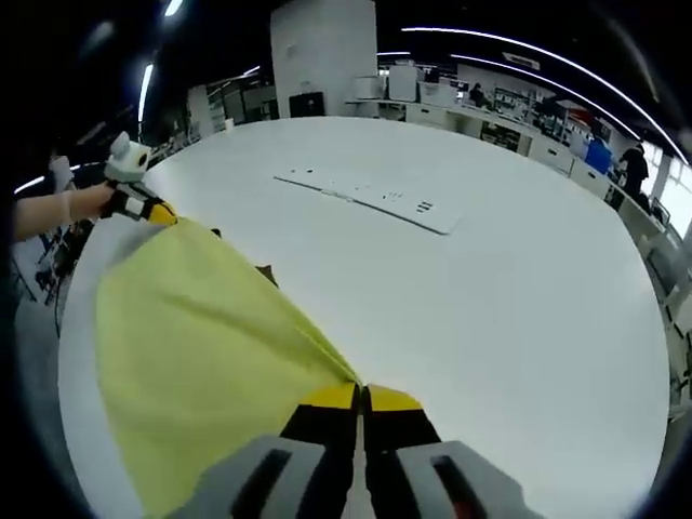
**I'd like to know which is nearer the camera: pixel (493, 443) or pixel (496, 205).**
pixel (493, 443)

**I'd like to know which is nearer the camera: pixel (234, 364) or pixel (287, 307).**
pixel (234, 364)

**I'd like to know which is nearer the camera: pixel (498, 395) or pixel (300, 263).**
pixel (498, 395)

**Give me the depth of pixel (441, 265). No need to be exact.**
7 inches

